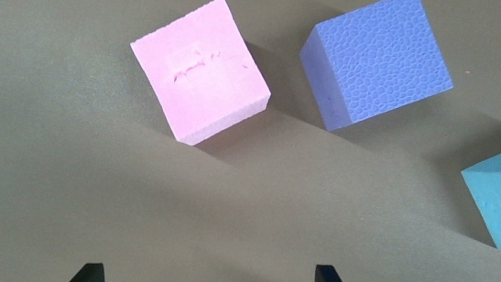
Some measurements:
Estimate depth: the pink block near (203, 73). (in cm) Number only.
20.0
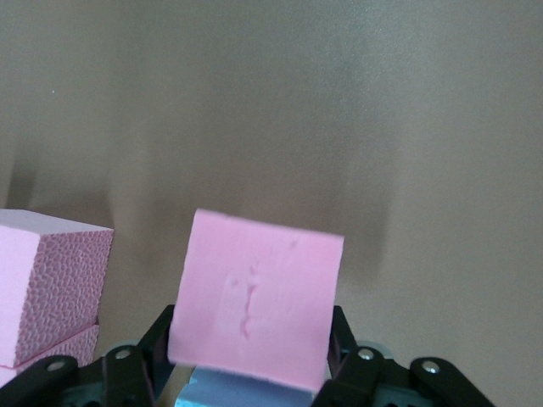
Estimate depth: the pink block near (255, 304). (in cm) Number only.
12.8
